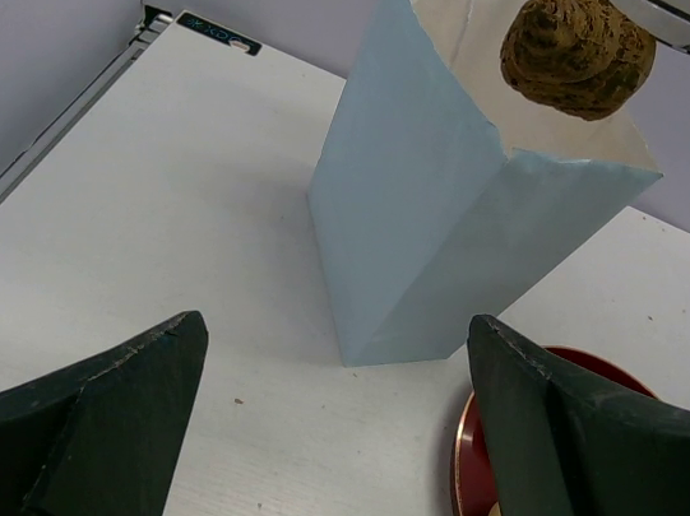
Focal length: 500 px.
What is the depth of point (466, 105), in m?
0.27
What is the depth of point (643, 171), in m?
0.28
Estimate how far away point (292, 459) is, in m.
0.39
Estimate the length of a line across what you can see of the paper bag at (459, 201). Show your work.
True span ≈ 22.0 cm
Opposite edges: (351, 73), (530, 285)
Span in pixels = sqrt((530 - 351)^2 + (285 - 73)^2) = 277 px
